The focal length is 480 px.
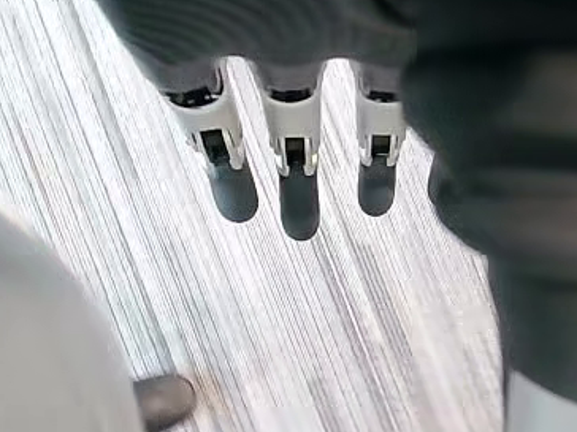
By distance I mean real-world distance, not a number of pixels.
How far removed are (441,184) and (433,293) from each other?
0.61 metres

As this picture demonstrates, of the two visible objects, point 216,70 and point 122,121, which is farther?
point 122,121

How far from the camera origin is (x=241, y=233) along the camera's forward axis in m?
0.59

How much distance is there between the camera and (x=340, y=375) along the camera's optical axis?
0.57 metres

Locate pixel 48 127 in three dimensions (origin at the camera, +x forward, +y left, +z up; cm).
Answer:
(56.9, 26.1, 9.3)

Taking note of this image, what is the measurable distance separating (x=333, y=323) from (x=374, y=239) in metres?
0.13

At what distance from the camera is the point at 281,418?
542 mm

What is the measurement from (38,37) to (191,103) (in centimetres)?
55.6

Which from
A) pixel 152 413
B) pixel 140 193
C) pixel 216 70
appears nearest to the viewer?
pixel 216 70

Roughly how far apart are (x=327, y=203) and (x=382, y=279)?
0.405 ft

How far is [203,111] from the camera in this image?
0.429 ft

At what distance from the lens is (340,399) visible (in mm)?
563

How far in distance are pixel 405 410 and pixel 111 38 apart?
57.4 cm

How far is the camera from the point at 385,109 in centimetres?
12.4

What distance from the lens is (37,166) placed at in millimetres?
555

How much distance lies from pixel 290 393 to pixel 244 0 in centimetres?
54.0

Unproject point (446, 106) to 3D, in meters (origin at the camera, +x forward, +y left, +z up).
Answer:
(0.049, -0.016, 0.011)

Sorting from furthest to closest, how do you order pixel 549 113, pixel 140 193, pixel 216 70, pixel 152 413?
pixel 140 193, pixel 152 413, pixel 216 70, pixel 549 113

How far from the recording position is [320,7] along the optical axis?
0.07 m

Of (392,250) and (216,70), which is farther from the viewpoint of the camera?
(392,250)

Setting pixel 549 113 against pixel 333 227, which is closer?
pixel 549 113

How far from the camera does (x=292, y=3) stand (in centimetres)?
6.6

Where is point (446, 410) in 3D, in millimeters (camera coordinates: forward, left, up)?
(590, -210, -258)
